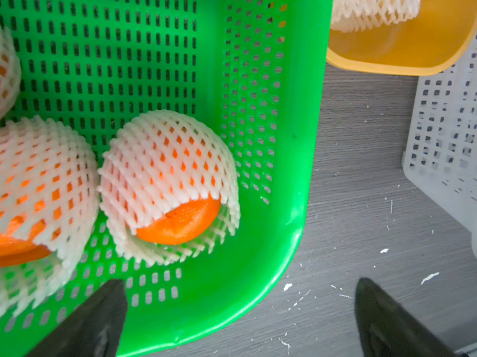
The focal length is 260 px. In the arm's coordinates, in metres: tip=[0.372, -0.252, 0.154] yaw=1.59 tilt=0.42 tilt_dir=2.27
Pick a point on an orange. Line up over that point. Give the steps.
Orange: at (182, 224)
Going straight down, the gripper lands at: (199, 220)
Offset right in the picture: about -0.010 m
Offset up in the picture: about -0.001 m
Picture right, in the arm's axes = (cos(yaw), sin(yaw)) = (cos(1.59), sin(1.59)) = (-0.019, 1.000)
Picture up, in the arm's axes = (-sin(yaw), cos(yaw)) = (-1.000, -0.019)
Move = offset right * picture right + offset up * picture up = -0.010 * (-0.019, 1.000) + (-0.001) * (-1.000, -0.019) = (0.001, -0.010) m
New position = tip + move = (0.372, -0.252) + (0.001, -0.010) = (0.373, -0.262) m
Distance to move = sqrt(0.001^2 + (-0.010)^2) = 0.010 m
Lined up before the move (within 0.02 m)? 0.010 < 0.02, so yes
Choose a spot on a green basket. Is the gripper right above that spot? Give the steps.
Green basket: at (182, 21)
Going straight down, the gripper lands at: (199, 220)
Offset right in the picture: about 0.004 m
Offset up in the picture: about 0.117 m
Picture right, in the arm's axes = (cos(yaw), sin(yaw)) = (cos(1.59), sin(1.59)) = (-0.019, 1.000)
Picture up, in the arm's axes = (-sin(yaw), cos(yaw)) = (-1.000, -0.019)
Move = offset right * picture right + offset up * picture up = 0.004 * (-0.019, 1.000) + 0.117 * (-1.000, -0.019) = (-0.117, 0.002) m
New position = tip + move = (0.372, -0.252) + (-0.117, 0.002) = (0.255, -0.250) m
Distance to move = sqrt((-0.117)^2 + 0.002^2) = 0.117 m
Lined up (within 0.02 m)? 0.117 >= 0.02, so no
